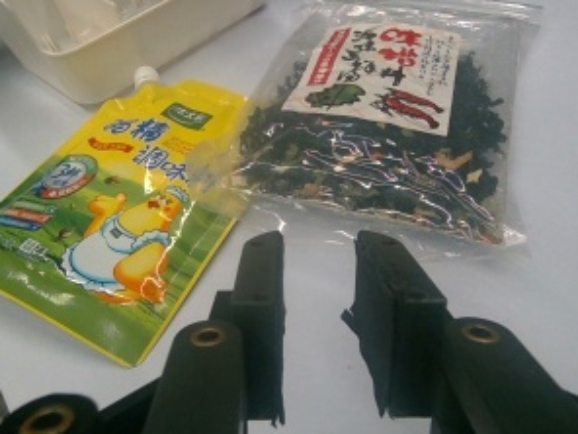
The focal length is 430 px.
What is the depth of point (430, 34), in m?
0.308
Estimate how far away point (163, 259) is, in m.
0.229
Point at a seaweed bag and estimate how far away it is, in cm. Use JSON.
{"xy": [371, 139], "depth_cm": 24.0}
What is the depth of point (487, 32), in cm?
31.2
